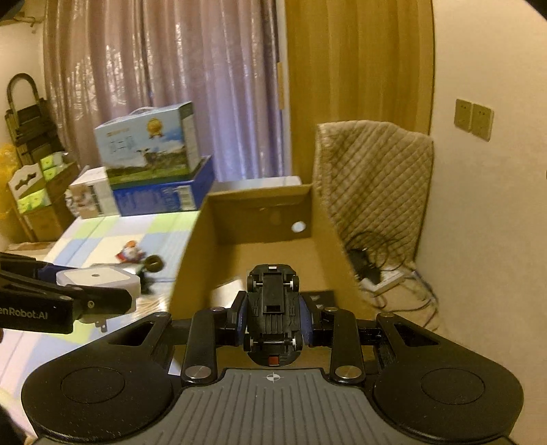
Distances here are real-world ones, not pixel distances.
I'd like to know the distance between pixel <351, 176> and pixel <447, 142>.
35.0 centimeters.
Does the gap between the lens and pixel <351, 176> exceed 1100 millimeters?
No.
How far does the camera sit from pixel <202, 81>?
134.2 centimeters.
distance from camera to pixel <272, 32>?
112.1 centimeters.
